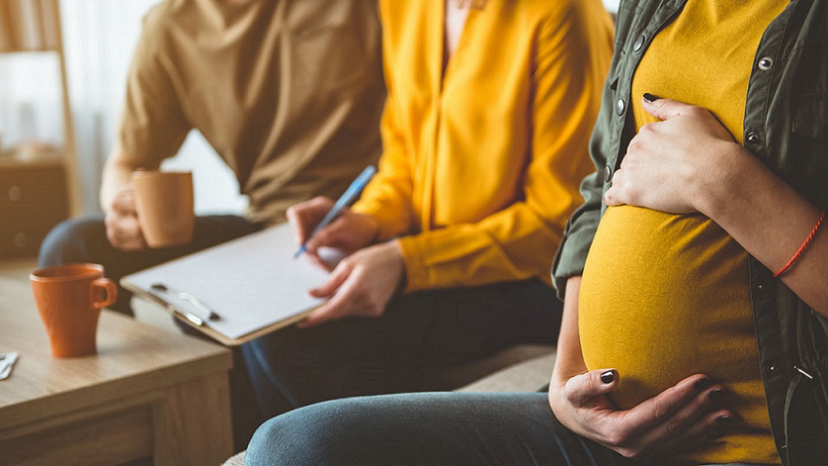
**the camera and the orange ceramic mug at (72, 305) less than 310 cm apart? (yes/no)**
yes

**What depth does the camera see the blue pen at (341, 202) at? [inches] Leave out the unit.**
66.1

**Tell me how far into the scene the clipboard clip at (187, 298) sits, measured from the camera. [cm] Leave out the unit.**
149.7

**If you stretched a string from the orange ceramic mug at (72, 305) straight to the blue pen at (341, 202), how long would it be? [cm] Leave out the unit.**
42.1

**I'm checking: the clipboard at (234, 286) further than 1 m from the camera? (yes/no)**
yes

